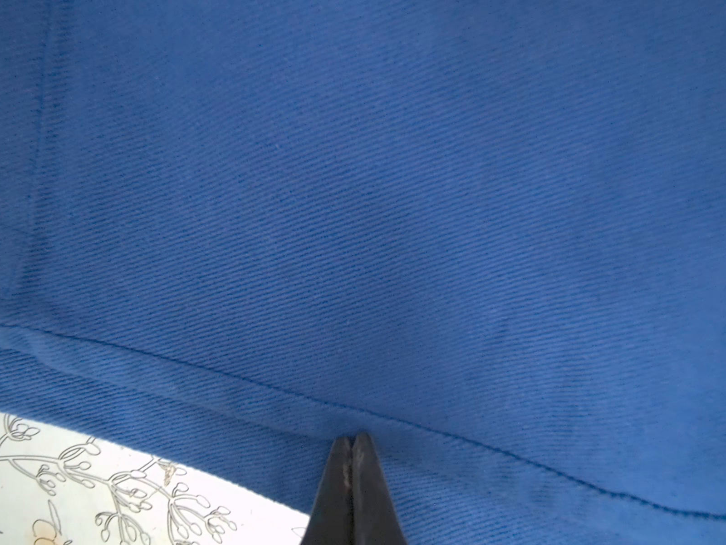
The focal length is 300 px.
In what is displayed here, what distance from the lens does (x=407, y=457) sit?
90mm

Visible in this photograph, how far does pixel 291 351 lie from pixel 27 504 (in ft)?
0.441

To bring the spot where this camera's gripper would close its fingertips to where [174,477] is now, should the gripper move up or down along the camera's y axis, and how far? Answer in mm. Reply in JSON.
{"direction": "down", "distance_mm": 21}

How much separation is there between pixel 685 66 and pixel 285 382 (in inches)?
5.16

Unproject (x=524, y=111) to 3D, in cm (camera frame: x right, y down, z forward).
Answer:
(4.3, -4.0, 8.4)

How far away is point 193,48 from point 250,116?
2.3cm

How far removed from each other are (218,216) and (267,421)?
2.31 inches

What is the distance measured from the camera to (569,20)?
0.265 feet

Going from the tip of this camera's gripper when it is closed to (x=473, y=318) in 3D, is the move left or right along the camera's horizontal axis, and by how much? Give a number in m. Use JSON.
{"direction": "right", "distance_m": 0.036}

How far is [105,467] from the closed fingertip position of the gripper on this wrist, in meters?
0.096

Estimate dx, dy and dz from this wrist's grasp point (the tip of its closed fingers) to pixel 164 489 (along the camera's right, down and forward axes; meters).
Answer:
(-0.070, 0.026, 0.016)

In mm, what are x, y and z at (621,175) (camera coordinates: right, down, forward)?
(68, -24, 84)

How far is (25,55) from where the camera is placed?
8.3 centimetres

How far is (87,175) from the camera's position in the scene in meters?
0.087

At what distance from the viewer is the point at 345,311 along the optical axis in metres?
0.089

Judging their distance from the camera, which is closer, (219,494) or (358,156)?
(358,156)

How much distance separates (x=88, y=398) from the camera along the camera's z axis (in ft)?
0.306

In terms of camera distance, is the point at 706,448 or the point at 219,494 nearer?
the point at 706,448

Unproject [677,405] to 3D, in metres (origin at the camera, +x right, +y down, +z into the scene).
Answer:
(0.085, 0.034, 0.088)

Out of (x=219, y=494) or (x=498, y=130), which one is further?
(x=219, y=494)

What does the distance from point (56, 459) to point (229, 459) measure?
7.9cm

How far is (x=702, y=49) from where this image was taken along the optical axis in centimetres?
8.0

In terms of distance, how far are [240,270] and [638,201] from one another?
110 mm

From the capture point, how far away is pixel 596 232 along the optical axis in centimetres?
8.5

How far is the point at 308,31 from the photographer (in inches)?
3.27
